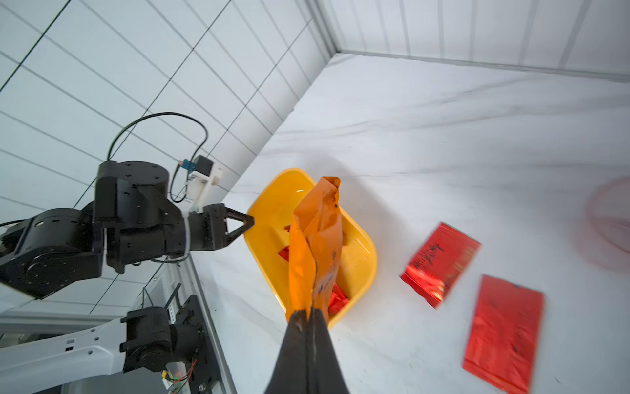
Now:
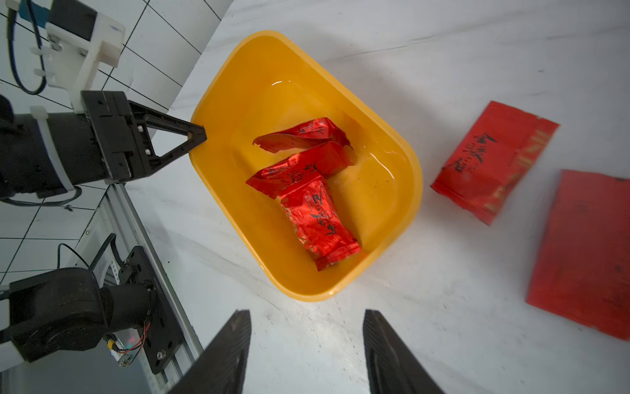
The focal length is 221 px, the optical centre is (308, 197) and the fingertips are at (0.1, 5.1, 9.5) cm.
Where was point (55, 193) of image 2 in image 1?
[179, 256]
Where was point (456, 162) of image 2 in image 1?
[415, 262]
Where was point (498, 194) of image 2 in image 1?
[441, 287]
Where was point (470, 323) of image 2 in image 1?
[427, 381]
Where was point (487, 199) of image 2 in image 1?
[435, 290]
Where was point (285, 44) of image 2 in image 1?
[306, 177]
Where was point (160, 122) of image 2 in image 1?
[232, 215]
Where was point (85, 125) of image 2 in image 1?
[202, 219]
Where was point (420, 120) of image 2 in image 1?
[396, 228]
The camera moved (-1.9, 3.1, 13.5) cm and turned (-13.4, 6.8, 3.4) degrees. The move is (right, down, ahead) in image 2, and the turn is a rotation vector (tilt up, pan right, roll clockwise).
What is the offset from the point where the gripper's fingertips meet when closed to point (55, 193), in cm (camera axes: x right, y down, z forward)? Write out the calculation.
Match in image 1: (179, 256)
Lens distortion: small
Without the rotation = (179, 256) rotated by (13.4, -6.8, -3.4) degrees = (150, 214)
Parallax in x = 150 - 55 = 95 px
Pixels from centre = 150 - 308 = -158 px
Depth = (focal length * move right - pixels from centre * move ahead) / parallax = (221 * (-1.9) - (-158) * 13.5) / 95 = (-419.9 - (-2133)) / 95 = 1713.1 / 95 = 18.0 cm
Right of the camera = (x - centre x) * depth / focal length = (55 - 308) * 18.0 / 221 = -20.6 cm
Down from the camera = (y - centre y) * depth / focal length = (193 - 197) * 18.0 / 221 = -0.3 cm
Offset = (right, down, depth) - fingertips = (-20.6, -0.3, 18.0) - (0.1, 5.1, 9.5) = (-20.7, -5.4, 8.5) cm
Between the fingers? no
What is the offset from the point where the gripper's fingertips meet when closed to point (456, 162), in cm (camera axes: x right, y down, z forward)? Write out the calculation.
Match in image 1: (415, 262)
Lens distortion: small
Without the rotation = (415, 262) rotated by (13.4, -6.8, -3.4) degrees = (383, 202)
Parallax in x = 383 - 456 = -73 px
Pixels from centre = 383 - 308 = 75 px
Depth = (focal length * move right - pixels from centre * move ahead) / parallax = (221 * (-1.9) - 75 * 13.5) / (-73) = (-419.9 - 1012.5) / (-73) = -1432.4 / (-73) = 19.6 cm
Right of the camera ~ 13.2 cm
Down from the camera ~ -2.8 cm
Offset = (right, down, depth) - fingertips = (13.2, -2.8, 19.6) - (0.1, 5.1, 9.5) = (13.1, -7.9, 10.1) cm
Between the fingers? no
